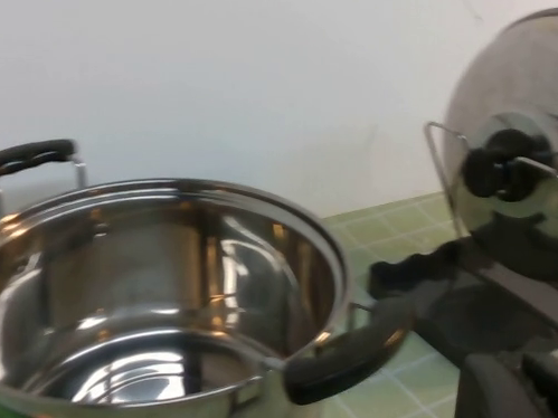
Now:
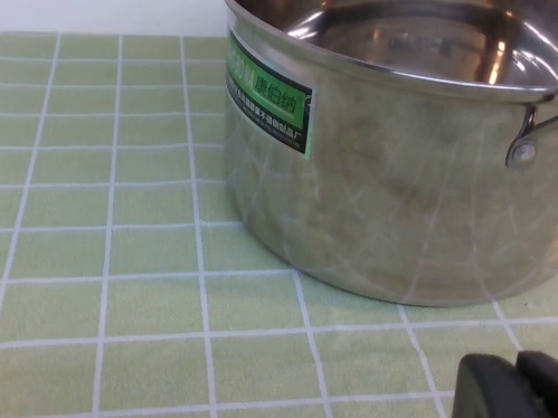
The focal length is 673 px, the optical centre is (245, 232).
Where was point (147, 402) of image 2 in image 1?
out of view
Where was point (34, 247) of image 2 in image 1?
out of view
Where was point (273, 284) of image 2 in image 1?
out of view
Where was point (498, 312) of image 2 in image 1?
out of view
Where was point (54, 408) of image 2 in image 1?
out of view
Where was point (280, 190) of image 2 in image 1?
out of view
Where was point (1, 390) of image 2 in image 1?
out of view
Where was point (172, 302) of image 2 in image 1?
out of view
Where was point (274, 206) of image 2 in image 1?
out of view
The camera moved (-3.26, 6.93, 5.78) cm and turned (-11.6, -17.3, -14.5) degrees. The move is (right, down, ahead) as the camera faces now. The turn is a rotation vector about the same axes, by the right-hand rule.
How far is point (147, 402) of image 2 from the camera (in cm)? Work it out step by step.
Same point in image 1: out of view, so can't triangulate
Depth by eye ≈ 29.6 cm
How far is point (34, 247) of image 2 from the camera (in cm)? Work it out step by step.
Same point in image 1: out of view, so can't triangulate
Depth by eye ≈ 37.4 cm
